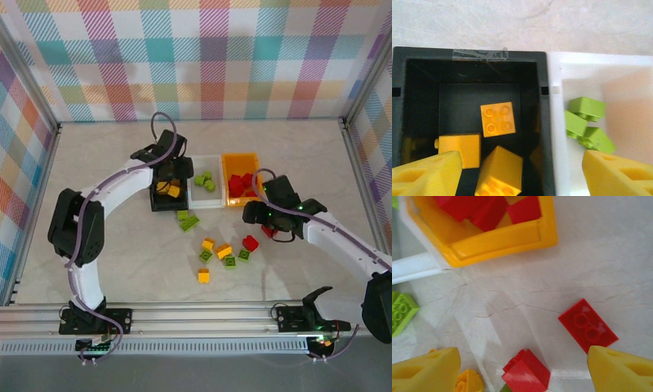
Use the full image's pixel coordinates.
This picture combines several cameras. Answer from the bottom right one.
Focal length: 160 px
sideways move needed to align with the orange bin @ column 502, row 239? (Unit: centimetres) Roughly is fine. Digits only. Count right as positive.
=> -2
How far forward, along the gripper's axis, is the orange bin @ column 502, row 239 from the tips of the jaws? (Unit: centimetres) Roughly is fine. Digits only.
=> 9
